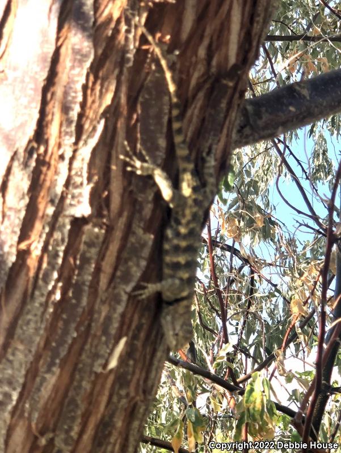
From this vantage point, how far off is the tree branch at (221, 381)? 1048 mm
